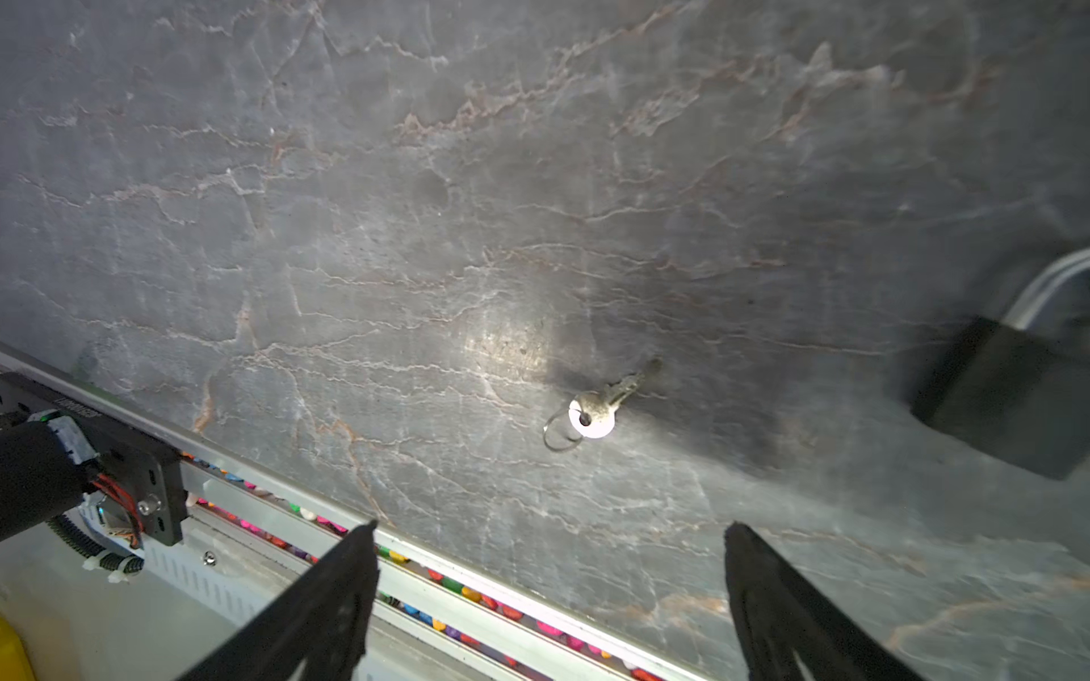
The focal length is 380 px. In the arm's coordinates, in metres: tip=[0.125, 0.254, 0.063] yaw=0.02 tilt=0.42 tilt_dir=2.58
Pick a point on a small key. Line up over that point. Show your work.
Small key: pixel (592, 410)
Spot straight below the gripper: (595, 439)
Error right in the picture ≈ -0.002 m
Error up in the picture ≈ 0.011 m
Picture right, in the arm's axes = (cos(yaw), sin(yaw)) = (cos(0.02), sin(0.02)) = (1.000, 0.020)
Picture up, in the arm's axes = (-sin(yaw), cos(yaw)) = (-0.020, 1.000)
Move = error right × picture right + error up × picture up = -0.002 × (1.000, 0.020) + 0.011 × (-0.020, 1.000) = (-0.002, 0.011) m
Target = tip + move = (0.125, 0.254) + (-0.002, 0.011) = (0.123, 0.265) m
Distance to move = √((-0.002)² + 0.011²) = 0.011 m
Lined up before the move (within 0.02 m)? 0.011 < 0.02, so yes
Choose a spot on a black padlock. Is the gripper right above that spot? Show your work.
Black padlock: pixel (1005, 395)
Spot straight below the gripper: (595, 439)
Error right in the picture ≈ 0.101 m
Error up in the picture ≈ 0.036 m
Picture right, in the arm's axes = (cos(yaw), sin(yaw)) = (cos(0.02), sin(0.02)) = (1.000, 0.020)
Picture up, in the arm's axes = (-sin(yaw), cos(yaw)) = (-0.020, 1.000)
Move = error right × picture right + error up × picture up = 0.101 × (1.000, 0.020) + 0.036 × (-0.020, 1.000) = (0.100, 0.038) m
Target = tip + move = (0.125, 0.254) + (0.100, 0.038) = (0.225, 0.292) m
Distance to move = √(0.100² + 0.038²) = 0.107 m
Lined up (within 0.02 m)? 0.107 ≥ 0.02, so no
